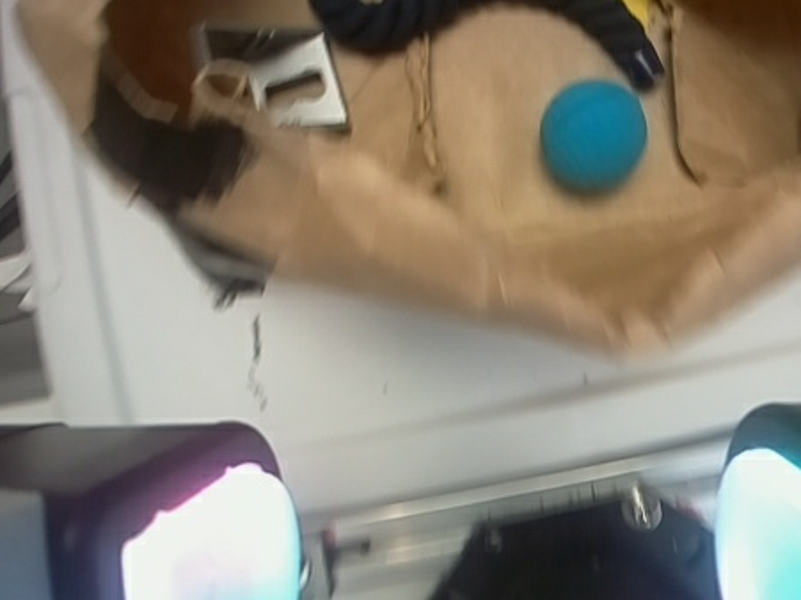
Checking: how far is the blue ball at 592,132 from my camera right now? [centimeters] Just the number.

22.9

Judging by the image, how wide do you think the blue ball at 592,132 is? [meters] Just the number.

0.042

